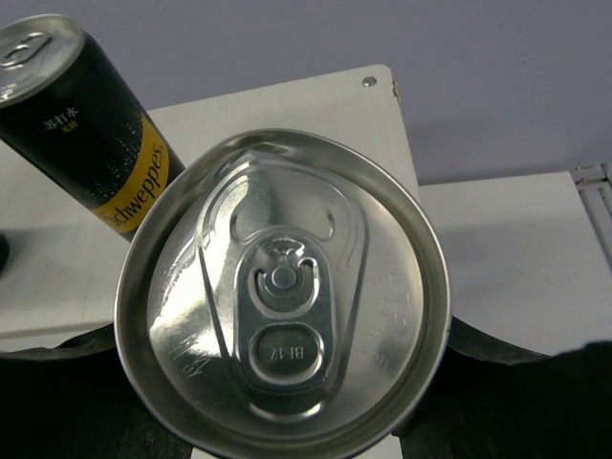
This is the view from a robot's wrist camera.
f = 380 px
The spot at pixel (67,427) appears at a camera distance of 3.0 cm.
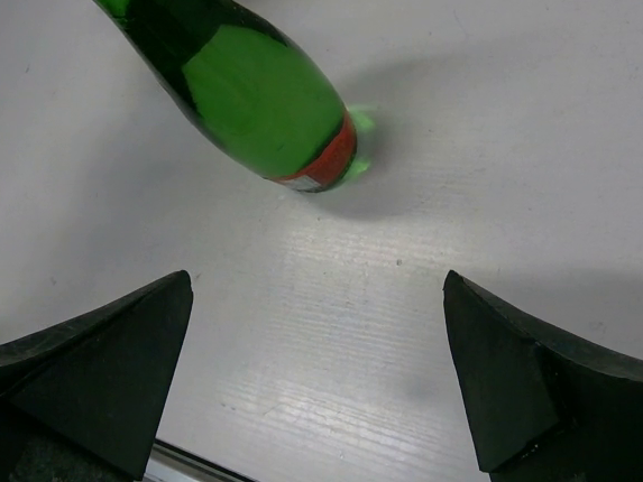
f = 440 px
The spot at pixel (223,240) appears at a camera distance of 30.8 cm.
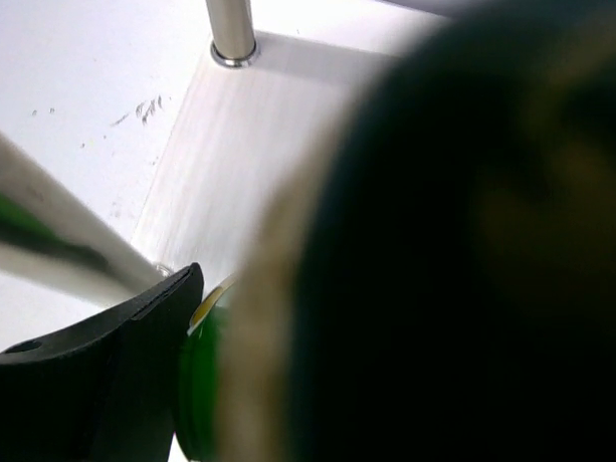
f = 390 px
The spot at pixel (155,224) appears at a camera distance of 27.7 cm.
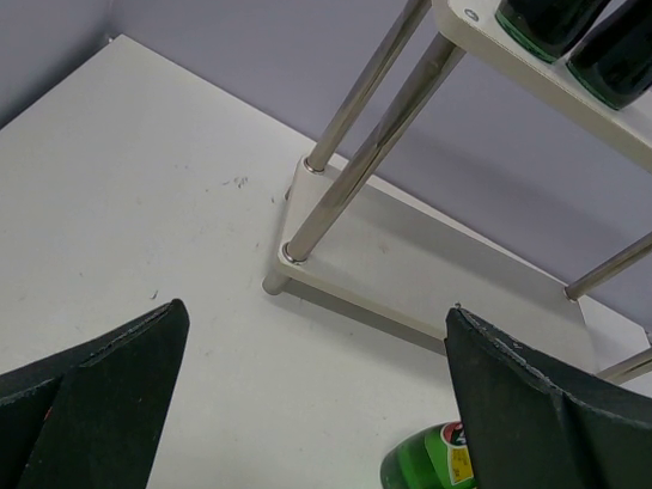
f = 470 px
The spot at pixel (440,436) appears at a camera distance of 41.7 cm.
